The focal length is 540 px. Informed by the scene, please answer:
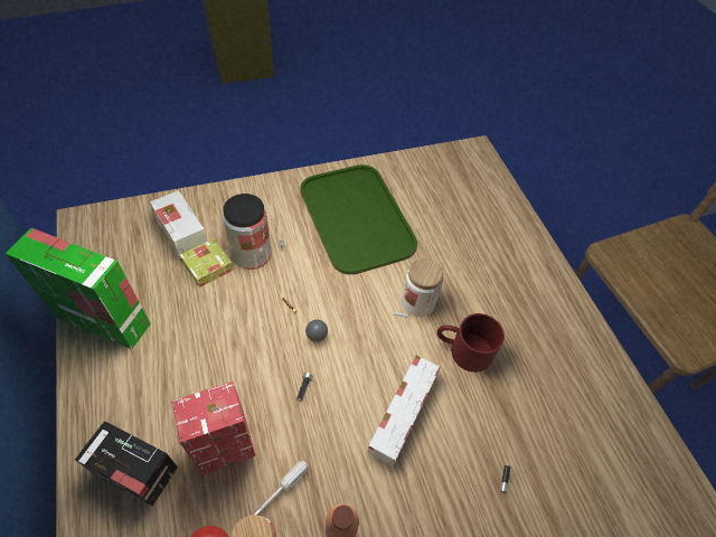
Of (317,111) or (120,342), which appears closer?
(120,342)

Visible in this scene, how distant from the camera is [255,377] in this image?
0.986 m

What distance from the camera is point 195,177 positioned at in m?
2.253

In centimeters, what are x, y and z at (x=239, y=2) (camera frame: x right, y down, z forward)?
(-50.8, -114.4, 232.7)

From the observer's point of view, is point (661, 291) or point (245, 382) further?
point (661, 291)

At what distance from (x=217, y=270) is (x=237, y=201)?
0.498ft

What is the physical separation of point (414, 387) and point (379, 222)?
41.4 cm

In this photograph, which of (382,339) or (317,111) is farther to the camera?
(317,111)

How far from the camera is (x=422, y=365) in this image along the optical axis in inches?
38.41

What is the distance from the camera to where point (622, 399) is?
0.997 metres

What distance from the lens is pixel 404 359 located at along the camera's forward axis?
1.022 metres

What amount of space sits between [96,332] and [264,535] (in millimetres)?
511

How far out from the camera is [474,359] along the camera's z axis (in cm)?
97.3

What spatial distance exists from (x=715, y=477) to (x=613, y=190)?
47.75 inches

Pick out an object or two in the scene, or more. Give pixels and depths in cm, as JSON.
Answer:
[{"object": "box", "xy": [81, 286], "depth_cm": 85.2}, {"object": "jar", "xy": [247, 231], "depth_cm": 101.5}, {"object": "bottle", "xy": [341, 521], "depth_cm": 74.1}]

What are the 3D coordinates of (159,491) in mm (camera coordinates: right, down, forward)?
(-313, 352, 856)

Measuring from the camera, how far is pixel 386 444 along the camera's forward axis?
35.01 inches

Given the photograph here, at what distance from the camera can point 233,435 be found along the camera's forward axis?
0.796 metres
